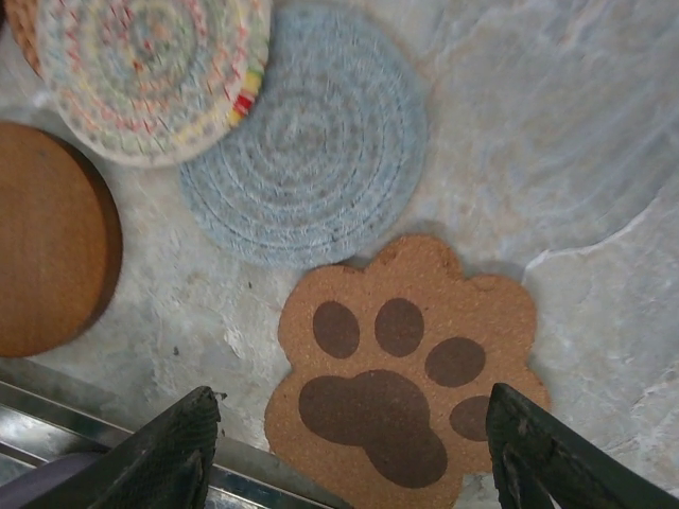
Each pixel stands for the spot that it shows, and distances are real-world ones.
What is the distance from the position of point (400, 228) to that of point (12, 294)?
182 millimetres

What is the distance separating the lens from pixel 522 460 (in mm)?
77

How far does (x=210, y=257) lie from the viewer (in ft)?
0.614

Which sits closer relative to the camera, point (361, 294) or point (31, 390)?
point (361, 294)

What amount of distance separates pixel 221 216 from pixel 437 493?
0.151 meters

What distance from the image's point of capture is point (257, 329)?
0.187 meters

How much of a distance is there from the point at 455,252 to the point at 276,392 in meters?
0.098

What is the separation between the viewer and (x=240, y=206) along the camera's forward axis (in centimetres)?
17.8

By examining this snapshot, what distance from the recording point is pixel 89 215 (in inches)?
7.19

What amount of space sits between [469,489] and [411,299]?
0.292 feet

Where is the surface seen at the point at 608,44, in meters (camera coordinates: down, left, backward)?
(-0.080, -0.100, -0.156)

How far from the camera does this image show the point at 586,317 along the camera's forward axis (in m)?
0.163

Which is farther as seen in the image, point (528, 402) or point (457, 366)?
point (457, 366)

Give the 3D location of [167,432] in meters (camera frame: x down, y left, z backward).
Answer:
(0.030, 0.030, -0.071)

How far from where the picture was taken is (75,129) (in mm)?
178

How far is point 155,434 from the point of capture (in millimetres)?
69

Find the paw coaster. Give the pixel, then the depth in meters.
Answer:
(403,371), 0.172 meters

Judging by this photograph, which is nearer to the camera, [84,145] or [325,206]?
[325,206]
